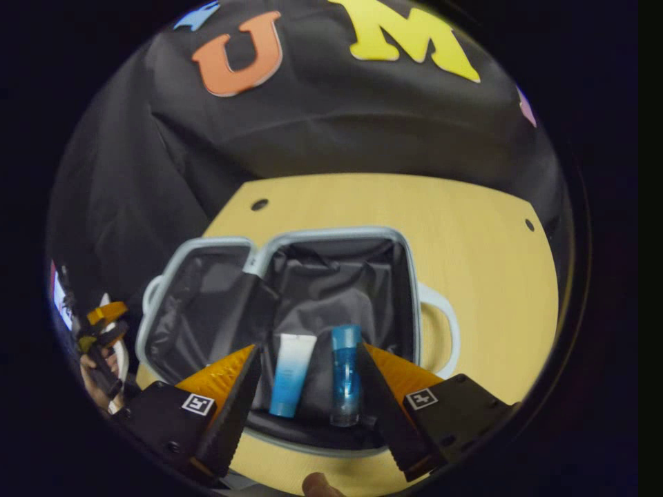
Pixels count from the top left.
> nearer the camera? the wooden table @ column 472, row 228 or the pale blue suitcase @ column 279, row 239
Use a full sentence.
Out of the wooden table @ column 472, row 228 and the pale blue suitcase @ column 279, row 239, closest to the camera is the pale blue suitcase.
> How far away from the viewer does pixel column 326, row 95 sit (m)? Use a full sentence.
The distance from the camera to pixel column 326, row 95 is 0.446 m.
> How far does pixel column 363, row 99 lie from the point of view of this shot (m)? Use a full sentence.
Pixel column 363, row 99 appears at a camera distance of 0.430 m.
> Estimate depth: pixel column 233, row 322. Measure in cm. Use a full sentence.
The z-distance from the camera to pixel column 233, row 322 is 24.1 cm.
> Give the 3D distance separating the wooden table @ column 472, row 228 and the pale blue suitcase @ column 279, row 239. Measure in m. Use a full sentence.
In the real scene, the wooden table @ column 472, row 228 and the pale blue suitcase @ column 279, row 239 are separated by 0.387 m, point to point.
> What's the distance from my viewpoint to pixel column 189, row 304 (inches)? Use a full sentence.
From the viewpoint of this photo, pixel column 189, row 304 is 13.8 in away.
